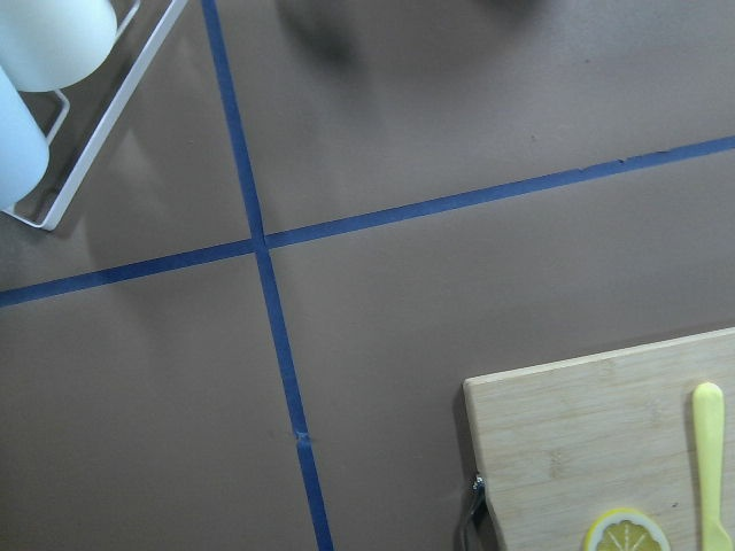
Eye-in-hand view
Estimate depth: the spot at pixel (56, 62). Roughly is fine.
28cm

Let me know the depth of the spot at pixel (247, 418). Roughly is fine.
36cm

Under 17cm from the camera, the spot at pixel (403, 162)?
no

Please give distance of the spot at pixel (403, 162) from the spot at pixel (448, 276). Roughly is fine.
9cm

